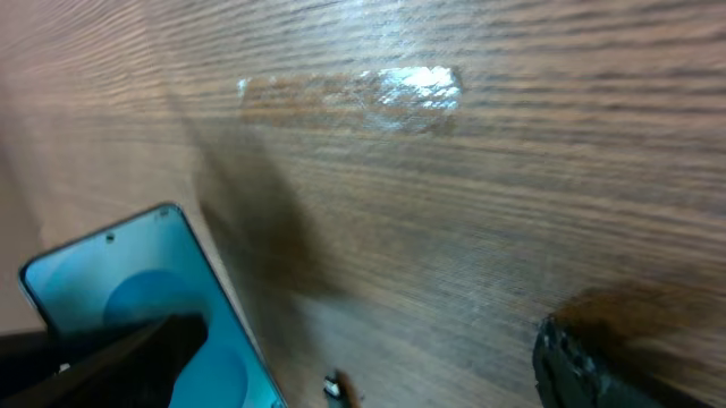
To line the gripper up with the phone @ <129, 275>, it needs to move 3.7 in left.
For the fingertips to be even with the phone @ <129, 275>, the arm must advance 2.0 in.
